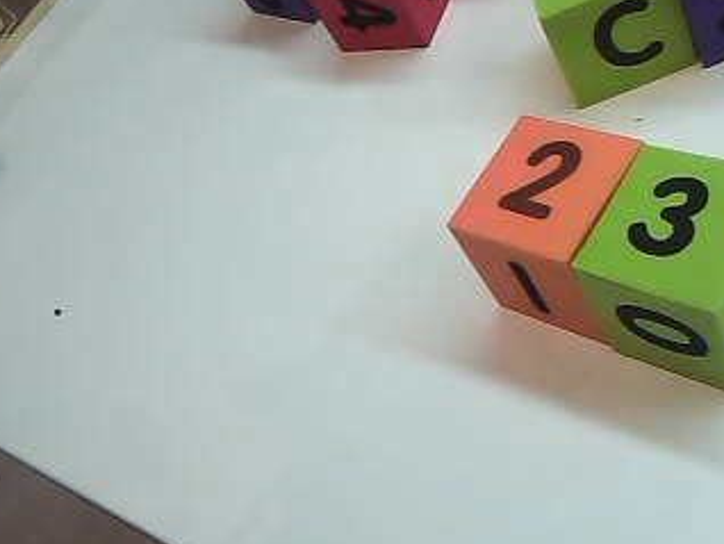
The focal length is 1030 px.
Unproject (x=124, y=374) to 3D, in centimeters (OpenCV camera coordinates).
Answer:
(-9.9, 4.3, 45.0)

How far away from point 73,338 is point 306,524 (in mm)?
169

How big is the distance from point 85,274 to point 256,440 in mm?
153

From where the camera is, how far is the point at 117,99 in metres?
0.580

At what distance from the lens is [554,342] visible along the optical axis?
355 mm

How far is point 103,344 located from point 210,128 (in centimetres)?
12.4

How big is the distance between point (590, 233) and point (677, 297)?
0.128 feet

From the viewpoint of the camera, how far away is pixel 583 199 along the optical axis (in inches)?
12.56

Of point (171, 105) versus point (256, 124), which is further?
point (171, 105)

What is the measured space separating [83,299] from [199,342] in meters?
0.082

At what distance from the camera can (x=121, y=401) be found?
440mm

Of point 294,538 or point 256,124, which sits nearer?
point 294,538

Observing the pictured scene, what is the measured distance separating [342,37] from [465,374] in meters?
0.207

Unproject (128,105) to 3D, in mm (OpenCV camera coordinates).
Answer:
(-122, -88, 571)

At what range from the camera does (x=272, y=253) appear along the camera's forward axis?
1.476 feet

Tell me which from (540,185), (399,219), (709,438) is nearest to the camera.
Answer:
(709,438)

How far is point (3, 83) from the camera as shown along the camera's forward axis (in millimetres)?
649

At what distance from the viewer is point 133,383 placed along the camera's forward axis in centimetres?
44.4

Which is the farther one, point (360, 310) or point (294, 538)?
point (360, 310)

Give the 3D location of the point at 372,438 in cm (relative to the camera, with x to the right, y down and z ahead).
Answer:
(0.4, 5.9, 36.9)

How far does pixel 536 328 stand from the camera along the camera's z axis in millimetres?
362

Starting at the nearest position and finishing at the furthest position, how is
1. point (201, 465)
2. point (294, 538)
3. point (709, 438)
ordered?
point (709, 438), point (294, 538), point (201, 465)

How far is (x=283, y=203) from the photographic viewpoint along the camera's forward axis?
0.466m
